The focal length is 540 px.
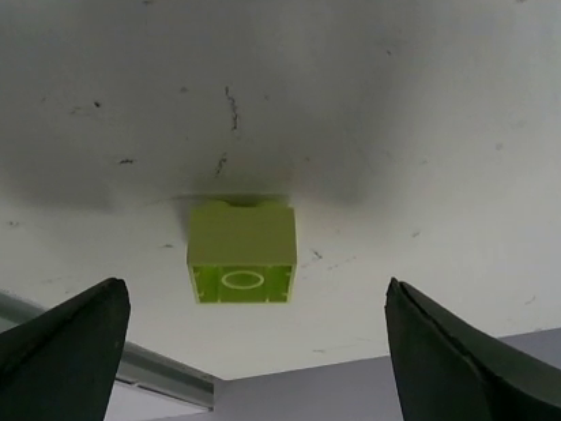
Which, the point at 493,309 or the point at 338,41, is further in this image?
the point at 493,309

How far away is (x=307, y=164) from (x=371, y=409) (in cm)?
27.8

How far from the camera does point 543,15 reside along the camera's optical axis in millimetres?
110

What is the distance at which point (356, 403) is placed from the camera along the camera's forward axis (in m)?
0.382

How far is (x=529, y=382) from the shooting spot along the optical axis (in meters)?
0.077

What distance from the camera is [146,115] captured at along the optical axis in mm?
132

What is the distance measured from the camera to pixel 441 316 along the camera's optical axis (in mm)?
112

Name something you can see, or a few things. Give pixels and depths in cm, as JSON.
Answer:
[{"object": "loose lime lego", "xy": [241, 252], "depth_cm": 15.5}]

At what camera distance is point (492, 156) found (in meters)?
0.151

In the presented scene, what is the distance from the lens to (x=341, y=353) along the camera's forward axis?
1.053ft

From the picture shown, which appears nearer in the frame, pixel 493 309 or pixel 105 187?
pixel 105 187

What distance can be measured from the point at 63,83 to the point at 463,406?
0.107 meters

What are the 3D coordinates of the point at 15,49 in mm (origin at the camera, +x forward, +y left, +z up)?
(113, 56, 34)

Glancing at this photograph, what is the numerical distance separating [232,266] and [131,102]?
54mm

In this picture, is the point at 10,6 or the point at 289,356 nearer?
the point at 10,6

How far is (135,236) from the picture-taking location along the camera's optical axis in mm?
186

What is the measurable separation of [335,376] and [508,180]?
27.2 cm

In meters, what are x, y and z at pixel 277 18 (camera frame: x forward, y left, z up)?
(0.109, 0.001, 0.039)
